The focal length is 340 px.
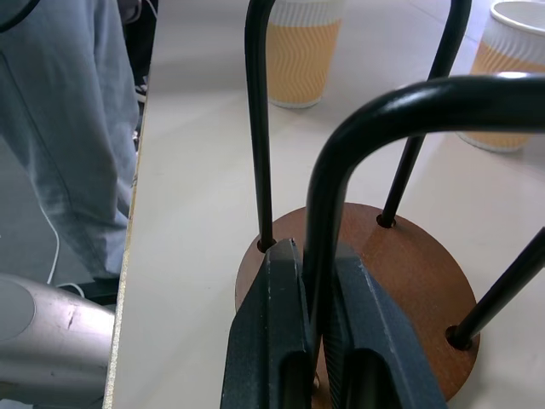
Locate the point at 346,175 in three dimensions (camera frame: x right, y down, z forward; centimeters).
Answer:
(1.3, -0.5, 6.0)

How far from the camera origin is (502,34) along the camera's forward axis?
0.214 m

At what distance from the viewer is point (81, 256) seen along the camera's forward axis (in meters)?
0.751

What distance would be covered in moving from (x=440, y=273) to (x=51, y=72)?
549 millimetres

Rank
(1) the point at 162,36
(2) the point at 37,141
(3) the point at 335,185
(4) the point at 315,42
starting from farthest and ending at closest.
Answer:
(2) the point at 37,141 → (1) the point at 162,36 → (4) the point at 315,42 → (3) the point at 335,185

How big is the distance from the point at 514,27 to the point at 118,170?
2.210 ft

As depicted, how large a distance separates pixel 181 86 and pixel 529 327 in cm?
29.7

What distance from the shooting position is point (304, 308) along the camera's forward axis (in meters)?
0.065

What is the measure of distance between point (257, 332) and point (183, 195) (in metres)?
0.156

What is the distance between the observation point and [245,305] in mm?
69

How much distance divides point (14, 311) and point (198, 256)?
22.2 cm

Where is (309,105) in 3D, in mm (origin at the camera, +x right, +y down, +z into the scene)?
(34, -86, 289)

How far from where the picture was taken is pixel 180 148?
0.240 metres

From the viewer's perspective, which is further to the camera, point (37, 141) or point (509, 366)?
point (37, 141)

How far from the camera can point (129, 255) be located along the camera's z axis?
175mm

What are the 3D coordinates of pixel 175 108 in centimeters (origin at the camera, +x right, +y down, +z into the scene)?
(-7.8, -8.0, 27.7)

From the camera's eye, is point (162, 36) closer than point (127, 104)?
Yes

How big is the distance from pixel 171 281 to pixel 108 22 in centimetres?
53.4

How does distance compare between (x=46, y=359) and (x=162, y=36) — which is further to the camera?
(x=162, y=36)

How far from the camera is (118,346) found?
5.61 inches

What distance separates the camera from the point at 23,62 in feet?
1.454

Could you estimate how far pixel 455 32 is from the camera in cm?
10.1

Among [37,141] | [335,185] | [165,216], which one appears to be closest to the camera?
[335,185]
